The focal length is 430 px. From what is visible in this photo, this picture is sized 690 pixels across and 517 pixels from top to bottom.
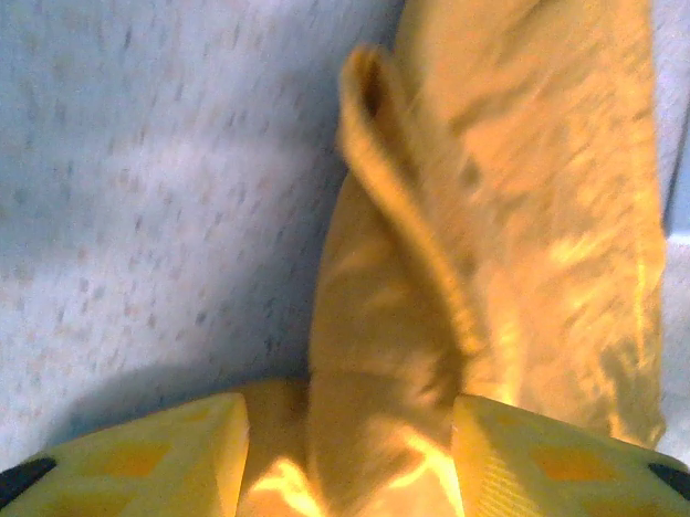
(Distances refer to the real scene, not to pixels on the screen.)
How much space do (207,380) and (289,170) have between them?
0.078 meters

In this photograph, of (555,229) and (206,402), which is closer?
(206,402)

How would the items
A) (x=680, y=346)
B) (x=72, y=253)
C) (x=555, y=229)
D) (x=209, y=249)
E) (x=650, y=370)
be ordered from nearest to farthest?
(x=72, y=253)
(x=209, y=249)
(x=555, y=229)
(x=650, y=370)
(x=680, y=346)

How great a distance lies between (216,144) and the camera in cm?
13.6

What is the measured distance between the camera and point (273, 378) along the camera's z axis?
160 millimetres

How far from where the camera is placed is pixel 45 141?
4.41 inches

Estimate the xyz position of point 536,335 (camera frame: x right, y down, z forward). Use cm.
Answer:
(11.3, 4.5, 25.3)

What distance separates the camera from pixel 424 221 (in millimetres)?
116

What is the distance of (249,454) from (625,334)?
0.310 meters

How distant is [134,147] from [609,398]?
1.158 feet

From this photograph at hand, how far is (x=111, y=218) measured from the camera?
12.3 cm

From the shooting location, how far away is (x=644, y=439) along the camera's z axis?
1.197 ft

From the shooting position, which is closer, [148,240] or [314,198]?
[148,240]

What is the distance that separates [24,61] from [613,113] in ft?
0.962

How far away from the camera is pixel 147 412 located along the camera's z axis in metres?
0.137

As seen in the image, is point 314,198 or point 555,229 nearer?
point 314,198

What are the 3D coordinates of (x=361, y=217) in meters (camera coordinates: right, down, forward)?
(0.005, -0.012, 0.130)

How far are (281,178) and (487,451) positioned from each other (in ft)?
0.359

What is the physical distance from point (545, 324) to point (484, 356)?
0.568 ft

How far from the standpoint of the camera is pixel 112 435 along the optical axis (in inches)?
2.77

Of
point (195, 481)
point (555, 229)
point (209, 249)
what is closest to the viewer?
point (195, 481)

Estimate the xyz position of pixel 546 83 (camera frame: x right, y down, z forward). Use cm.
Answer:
(10.5, -9.1, 22.2)

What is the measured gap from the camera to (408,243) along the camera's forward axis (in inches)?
4.61
